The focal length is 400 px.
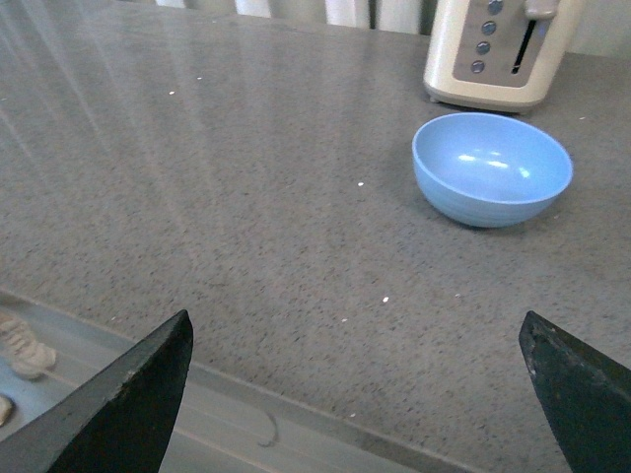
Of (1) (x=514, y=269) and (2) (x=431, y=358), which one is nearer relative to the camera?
(2) (x=431, y=358)

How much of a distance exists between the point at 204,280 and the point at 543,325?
0.28 meters

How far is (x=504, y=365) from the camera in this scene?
265mm

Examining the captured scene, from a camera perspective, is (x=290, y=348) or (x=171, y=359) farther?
(x=290, y=348)

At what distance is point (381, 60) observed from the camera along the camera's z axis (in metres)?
0.63

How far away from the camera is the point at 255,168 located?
0.43m

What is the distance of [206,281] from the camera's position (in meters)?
0.32

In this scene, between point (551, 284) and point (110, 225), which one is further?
point (110, 225)

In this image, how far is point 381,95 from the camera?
0.55 m

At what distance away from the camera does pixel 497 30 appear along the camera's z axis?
1.372ft

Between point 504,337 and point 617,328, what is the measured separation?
0.08m

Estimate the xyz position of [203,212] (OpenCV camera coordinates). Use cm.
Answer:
(-10.9, -2.9, 38.5)

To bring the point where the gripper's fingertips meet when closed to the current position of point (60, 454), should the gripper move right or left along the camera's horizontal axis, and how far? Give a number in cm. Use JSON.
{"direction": "left", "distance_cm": 4.6}

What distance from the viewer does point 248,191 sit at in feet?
1.33

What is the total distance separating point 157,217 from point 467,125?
319mm

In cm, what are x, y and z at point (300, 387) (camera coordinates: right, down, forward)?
(-1.0, 9.6, 25.9)

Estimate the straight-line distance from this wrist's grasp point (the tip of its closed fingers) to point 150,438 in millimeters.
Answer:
51

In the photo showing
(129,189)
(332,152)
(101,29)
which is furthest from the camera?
(101,29)

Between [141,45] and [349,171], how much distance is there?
0.53 meters

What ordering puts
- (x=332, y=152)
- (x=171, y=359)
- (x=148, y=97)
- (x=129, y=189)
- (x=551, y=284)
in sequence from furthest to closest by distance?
(x=148, y=97) > (x=332, y=152) > (x=129, y=189) > (x=551, y=284) > (x=171, y=359)

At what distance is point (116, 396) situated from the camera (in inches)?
2.70

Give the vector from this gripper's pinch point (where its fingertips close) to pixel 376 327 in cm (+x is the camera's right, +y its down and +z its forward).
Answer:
(3.6, 4.1, 18.7)

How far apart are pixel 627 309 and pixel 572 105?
1.106ft

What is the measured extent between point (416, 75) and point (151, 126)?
38.6cm

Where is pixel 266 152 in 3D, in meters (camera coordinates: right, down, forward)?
(-0.056, -0.104, 0.456)

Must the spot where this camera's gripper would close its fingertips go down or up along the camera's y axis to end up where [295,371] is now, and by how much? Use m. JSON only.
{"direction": "down", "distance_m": 0.067}

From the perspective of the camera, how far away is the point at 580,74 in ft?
1.90
